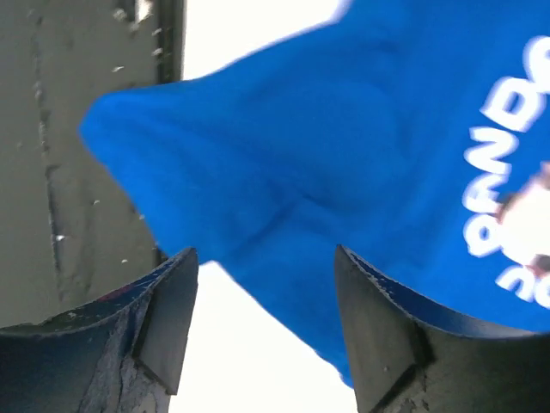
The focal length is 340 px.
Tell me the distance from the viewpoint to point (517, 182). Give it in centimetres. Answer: ~22.8 centimetres
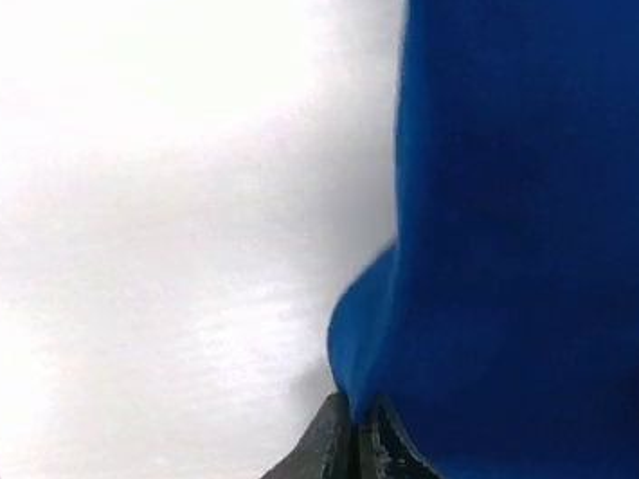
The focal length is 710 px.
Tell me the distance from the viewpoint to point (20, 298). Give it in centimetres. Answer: ~18.2 centimetres
